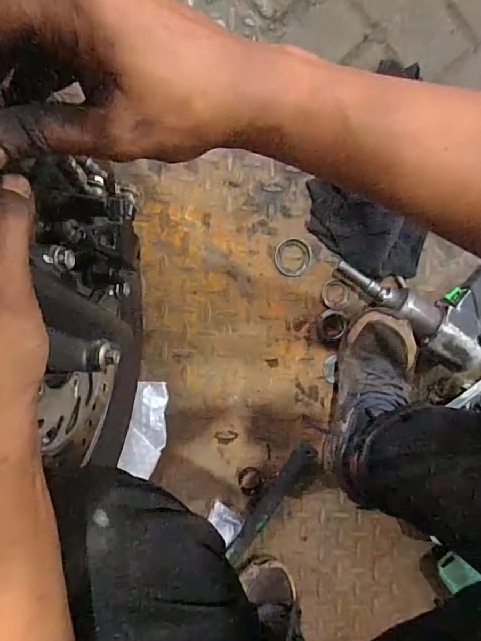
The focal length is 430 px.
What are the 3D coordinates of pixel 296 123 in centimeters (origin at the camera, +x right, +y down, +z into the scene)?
(2.5, -9.0, 19.6)

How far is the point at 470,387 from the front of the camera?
0.651 m

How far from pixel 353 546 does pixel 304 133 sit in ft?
2.203

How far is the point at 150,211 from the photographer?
0.584 metres

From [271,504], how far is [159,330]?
311 millimetres

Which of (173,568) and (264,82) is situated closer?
(264,82)

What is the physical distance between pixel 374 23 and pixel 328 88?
52.1 centimetres

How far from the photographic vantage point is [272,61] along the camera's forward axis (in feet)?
0.627

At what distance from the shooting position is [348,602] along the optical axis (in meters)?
0.675

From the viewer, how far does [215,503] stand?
24.74 inches

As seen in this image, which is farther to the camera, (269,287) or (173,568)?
(269,287)

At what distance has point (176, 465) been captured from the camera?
628 mm

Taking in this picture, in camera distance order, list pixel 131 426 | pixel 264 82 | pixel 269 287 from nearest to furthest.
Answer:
pixel 264 82, pixel 131 426, pixel 269 287

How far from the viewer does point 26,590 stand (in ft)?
0.665

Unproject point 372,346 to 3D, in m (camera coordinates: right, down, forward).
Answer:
(0.177, 0.035, 0.573)

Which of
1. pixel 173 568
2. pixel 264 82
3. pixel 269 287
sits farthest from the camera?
pixel 269 287

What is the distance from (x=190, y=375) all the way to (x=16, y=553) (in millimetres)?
423

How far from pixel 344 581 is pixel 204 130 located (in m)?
0.718

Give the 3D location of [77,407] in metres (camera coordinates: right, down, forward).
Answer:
(-0.148, 0.078, 0.386)

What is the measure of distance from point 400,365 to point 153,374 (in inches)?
13.58

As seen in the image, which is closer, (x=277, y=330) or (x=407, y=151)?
(x=407, y=151)

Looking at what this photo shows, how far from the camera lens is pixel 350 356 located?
58.2cm

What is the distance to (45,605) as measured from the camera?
0.209 m
